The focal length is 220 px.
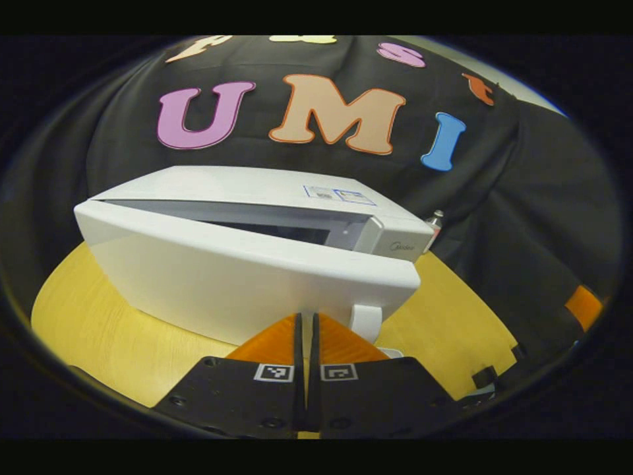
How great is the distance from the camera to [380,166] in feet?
1.878

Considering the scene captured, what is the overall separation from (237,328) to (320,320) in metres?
0.099

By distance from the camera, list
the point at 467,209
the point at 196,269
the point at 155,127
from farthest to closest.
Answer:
the point at 467,209
the point at 155,127
the point at 196,269

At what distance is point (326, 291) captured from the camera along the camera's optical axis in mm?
134

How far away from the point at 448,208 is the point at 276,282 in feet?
2.326

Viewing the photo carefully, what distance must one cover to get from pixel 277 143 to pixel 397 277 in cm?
51.9

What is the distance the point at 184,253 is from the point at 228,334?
0.130 metres

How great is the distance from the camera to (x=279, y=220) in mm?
211

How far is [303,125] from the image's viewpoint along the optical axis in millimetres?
490

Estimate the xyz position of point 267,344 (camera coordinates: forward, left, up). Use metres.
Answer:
(0.097, 0.026, -0.065)

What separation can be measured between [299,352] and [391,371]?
0.047m

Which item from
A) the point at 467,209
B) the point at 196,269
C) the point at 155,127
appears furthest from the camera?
the point at 467,209

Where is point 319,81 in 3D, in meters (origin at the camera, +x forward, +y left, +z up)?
(0.419, -0.013, 0.477)

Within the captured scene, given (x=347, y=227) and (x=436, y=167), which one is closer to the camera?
(x=347, y=227)

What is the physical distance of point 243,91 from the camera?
408 millimetres

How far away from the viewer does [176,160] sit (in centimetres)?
48.7

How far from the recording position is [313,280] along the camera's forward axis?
12.8 cm

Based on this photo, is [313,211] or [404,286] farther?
[313,211]

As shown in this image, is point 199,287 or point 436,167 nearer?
point 199,287

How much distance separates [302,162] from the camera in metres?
0.550

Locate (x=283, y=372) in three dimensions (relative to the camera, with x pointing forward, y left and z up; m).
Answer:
(0.069, 0.013, -0.062)

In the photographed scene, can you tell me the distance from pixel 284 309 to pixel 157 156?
0.655 metres

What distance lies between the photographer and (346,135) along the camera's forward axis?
1.703 feet
